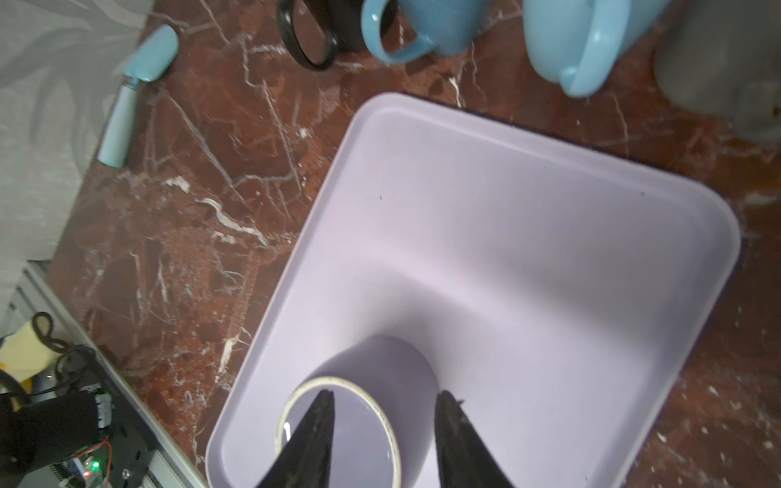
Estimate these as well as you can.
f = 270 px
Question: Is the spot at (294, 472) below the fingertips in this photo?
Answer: Yes.

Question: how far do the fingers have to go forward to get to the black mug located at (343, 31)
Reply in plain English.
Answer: In the pointing direction, the distance still to close between the jaws and the black mug located at (343, 31) is 0.248 meters.

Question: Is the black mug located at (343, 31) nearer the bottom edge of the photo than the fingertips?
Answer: No.

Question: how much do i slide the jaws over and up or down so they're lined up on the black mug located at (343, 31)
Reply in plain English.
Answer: In the plane normal to the approach direction, the tool must move to align with the black mug located at (343, 31) by 0.031 meters left and 0.139 meters up.

